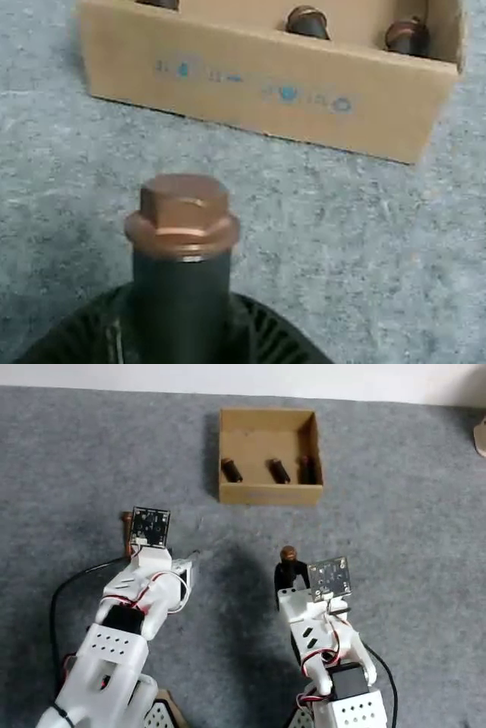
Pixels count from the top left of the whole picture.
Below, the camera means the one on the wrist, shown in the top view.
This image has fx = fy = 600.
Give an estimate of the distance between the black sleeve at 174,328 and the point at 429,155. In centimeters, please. 18.5 centimeters
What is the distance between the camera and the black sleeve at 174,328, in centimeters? 10.9 centimeters
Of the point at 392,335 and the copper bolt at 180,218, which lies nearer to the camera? the copper bolt at 180,218
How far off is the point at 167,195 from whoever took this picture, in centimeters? 10.5 centimeters
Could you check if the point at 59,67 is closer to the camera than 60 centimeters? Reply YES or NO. YES
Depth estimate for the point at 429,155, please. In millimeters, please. 264 millimeters
